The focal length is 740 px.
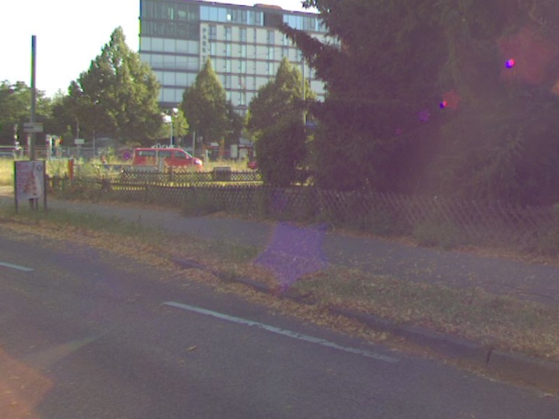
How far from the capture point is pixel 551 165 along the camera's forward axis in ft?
44.6

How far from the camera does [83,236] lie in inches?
547

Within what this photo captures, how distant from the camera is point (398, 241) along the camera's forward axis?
1194cm

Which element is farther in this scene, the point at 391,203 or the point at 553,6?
the point at 553,6

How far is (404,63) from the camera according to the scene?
15876mm

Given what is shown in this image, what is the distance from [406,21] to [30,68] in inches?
338

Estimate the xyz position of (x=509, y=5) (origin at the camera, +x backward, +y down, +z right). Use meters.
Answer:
(-14.51, -4.04, 4.70)

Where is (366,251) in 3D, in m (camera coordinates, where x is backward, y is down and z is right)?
(-11.23, 0.62, 1.33)

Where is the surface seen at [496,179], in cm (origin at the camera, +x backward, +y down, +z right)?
(-1152, -45, 345)

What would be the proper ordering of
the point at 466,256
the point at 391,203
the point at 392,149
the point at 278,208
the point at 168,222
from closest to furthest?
the point at 466,256, the point at 391,203, the point at 392,149, the point at 278,208, the point at 168,222

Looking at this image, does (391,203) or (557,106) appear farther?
(557,106)

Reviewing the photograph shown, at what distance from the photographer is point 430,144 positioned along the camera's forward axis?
1469 centimetres

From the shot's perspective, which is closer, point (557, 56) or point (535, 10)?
point (557, 56)

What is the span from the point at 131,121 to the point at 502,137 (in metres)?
70.3

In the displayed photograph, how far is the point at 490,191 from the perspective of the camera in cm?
1191

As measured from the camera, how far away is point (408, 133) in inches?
579

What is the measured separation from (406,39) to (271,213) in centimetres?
453

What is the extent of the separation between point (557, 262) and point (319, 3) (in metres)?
9.35

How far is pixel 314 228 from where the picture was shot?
13.8 metres

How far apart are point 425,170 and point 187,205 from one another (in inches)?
257

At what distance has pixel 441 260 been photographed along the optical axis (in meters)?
10.2

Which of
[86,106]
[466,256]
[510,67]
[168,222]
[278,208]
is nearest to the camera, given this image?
[466,256]

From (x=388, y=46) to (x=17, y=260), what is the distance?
895cm
